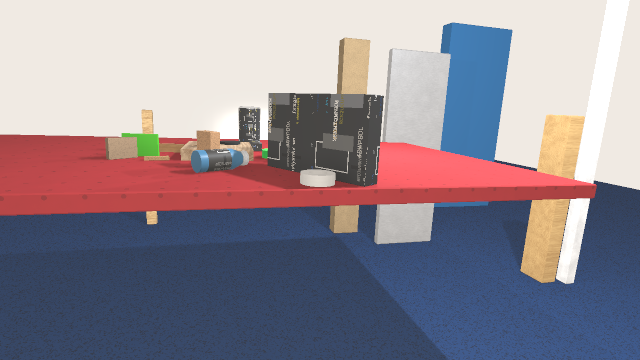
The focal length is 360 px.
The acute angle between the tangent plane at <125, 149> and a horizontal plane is 90 degrees.
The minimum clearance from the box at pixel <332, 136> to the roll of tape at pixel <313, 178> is 13 mm.
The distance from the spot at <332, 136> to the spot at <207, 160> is 234 mm.
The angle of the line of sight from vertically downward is 79 degrees.
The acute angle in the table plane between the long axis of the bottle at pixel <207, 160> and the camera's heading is 45 degrees.
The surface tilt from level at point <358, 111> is 90 degrees.
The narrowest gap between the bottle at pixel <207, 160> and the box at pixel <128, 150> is 213 mm.
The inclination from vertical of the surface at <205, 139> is 0 degrees.
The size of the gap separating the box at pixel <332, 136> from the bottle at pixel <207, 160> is 56 mm.
